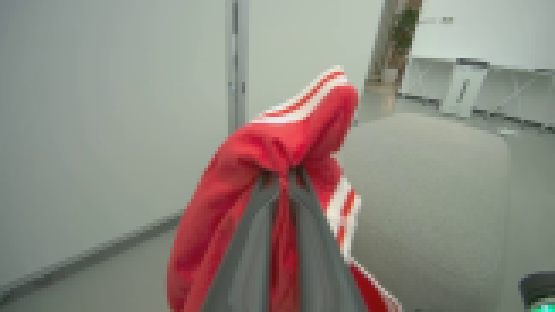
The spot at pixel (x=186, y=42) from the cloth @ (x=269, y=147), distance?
about 61.5 cm

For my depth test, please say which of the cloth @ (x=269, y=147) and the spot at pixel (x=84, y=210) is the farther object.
the spot at pixel (x=84, y=210)

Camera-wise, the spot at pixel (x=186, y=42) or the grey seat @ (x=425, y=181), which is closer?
the grey seat @ (x=425, y=181)

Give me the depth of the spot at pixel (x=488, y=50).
about 267.0 cm

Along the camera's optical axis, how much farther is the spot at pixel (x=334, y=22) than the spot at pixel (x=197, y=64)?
about 34.7 cm

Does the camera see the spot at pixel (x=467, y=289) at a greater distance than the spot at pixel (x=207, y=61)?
nope

